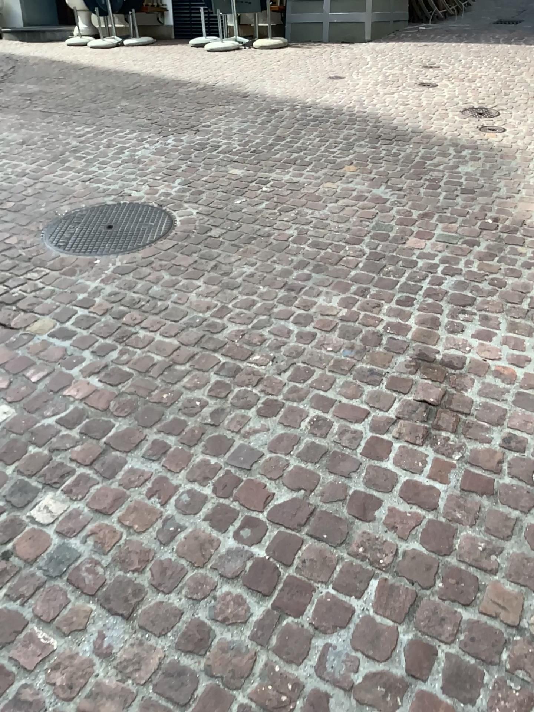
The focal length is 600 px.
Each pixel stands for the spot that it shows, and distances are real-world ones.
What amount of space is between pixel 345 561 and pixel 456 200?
252cm

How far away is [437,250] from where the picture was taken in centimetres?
293

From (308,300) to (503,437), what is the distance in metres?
1.02

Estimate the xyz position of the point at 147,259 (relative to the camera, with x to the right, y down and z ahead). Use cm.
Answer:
(-59, -44, 296)

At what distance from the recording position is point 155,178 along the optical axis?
390cm

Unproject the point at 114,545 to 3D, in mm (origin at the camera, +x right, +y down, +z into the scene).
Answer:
(-407, 527, 1598)

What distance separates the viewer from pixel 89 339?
2.40 meters

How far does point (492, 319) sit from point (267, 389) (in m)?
0.99

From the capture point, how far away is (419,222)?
3.19 m

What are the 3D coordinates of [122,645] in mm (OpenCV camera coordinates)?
(-332, 688, 1382)

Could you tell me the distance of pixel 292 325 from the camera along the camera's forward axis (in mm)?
2424

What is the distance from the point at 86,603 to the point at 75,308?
4.73ft

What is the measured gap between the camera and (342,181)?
12.2 feet

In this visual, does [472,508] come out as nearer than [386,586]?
No

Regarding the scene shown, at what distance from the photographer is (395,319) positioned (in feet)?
8.00

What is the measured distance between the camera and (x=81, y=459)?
1.87m

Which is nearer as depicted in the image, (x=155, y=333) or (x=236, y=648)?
(x=236, y=648)

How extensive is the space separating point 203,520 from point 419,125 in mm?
3967

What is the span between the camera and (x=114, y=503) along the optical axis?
1.71 m

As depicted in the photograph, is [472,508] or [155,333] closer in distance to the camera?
[472,508]

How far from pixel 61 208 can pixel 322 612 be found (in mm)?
2916

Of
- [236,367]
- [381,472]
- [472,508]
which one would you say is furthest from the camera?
[236,367]

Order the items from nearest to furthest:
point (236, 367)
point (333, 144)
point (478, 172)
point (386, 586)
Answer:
point (386, 586)
point (236, 367)
point (478, 172)
point (333, 144)
